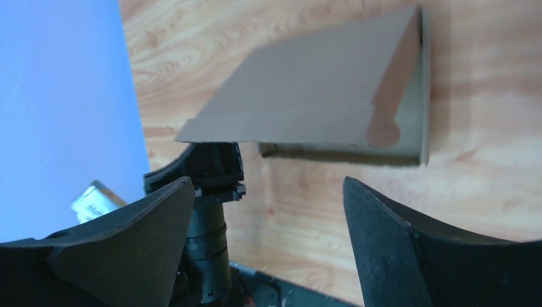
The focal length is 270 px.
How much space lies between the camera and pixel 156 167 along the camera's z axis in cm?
61.5

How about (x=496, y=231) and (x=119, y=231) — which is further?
(x=496, y=231)

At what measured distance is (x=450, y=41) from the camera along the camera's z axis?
0.245 meters

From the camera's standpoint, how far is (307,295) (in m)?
0.412

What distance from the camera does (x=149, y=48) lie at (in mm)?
538

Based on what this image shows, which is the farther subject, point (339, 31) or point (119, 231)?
point (339, 31)

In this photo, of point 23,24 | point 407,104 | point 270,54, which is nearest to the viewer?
point 407,104

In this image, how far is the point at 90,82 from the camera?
577mm

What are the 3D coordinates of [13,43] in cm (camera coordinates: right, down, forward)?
(-45.7, -19.5, 48.8)

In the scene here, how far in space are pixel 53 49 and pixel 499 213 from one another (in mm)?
737

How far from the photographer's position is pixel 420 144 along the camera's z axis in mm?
268

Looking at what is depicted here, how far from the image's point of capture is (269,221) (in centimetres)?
43.2

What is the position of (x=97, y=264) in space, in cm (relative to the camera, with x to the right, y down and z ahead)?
(-4.3, 2.8, 6.8)

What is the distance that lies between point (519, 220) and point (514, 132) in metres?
0.080

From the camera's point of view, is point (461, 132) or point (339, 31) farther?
point (339, 31)

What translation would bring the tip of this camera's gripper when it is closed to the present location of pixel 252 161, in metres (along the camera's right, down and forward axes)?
(-0.019, -0.003, 0.280)

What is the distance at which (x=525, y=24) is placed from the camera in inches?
8.46

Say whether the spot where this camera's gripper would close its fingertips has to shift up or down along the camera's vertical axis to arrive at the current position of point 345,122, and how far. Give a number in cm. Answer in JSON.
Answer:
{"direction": "up", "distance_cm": 3.5}

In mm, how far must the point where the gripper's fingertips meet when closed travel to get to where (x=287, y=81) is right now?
122

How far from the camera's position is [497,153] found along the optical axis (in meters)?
0.241

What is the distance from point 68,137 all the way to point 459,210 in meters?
0.660

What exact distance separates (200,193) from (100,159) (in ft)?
1.438

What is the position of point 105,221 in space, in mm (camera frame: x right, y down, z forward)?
(-52, 22, 87)

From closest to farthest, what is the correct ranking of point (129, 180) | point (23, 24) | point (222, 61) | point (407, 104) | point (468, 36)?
point (468, 36) → point (407, 104) → point (222, 61) → point (23, 24) → point (129, 180)

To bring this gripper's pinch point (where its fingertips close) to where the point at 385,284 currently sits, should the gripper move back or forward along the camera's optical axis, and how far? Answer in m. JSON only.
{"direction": "back", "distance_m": 0.054}

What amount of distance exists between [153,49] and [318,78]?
1.428 ft

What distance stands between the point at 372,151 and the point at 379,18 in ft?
0.450
